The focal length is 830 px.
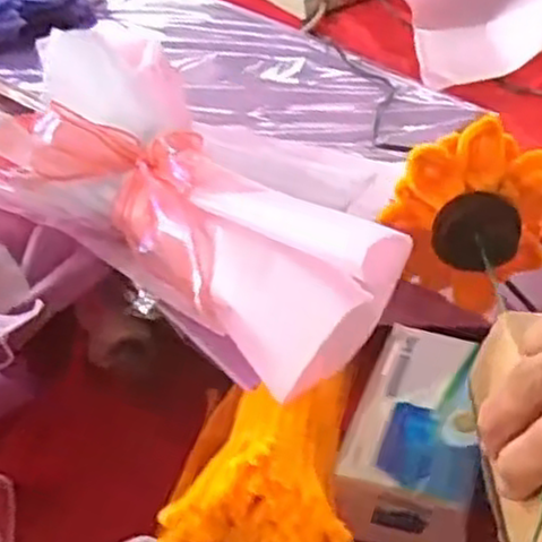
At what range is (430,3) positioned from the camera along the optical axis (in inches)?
32.79

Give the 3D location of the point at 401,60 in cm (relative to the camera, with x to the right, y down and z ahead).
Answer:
(12.4, -20.0, 77.8)

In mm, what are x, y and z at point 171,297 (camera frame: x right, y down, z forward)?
(-54, 14, 462)

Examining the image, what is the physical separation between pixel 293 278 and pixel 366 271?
0.038 meters

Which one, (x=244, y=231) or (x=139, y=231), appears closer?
(x=244, y=231)

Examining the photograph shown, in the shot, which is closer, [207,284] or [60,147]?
[207,284]

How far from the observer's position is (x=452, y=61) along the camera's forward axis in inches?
29.56

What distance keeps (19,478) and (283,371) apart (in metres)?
0.168

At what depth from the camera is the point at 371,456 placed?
377 mm

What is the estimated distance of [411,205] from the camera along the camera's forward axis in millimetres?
469

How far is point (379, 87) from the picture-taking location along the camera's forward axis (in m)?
0.758

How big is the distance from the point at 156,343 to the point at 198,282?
0.323ft

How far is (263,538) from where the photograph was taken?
0.320 metres

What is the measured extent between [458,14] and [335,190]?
40.4cm

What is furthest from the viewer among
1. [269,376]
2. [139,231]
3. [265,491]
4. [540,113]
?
[540,113]

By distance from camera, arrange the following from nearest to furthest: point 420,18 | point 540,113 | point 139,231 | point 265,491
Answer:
1. point 265,491
2. point 139,231
3. point 540,113
4. point 420,18

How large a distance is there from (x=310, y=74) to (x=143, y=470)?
43.3cm

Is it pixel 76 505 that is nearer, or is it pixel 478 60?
pixel 76 505

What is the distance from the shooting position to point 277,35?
0.860m

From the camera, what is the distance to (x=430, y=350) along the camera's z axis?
427 mm

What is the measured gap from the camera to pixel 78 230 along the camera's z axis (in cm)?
53.9

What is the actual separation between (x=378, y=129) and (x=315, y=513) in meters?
0.447

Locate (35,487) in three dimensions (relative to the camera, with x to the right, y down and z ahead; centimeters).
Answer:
(-12.5, 11.6, 45.8)
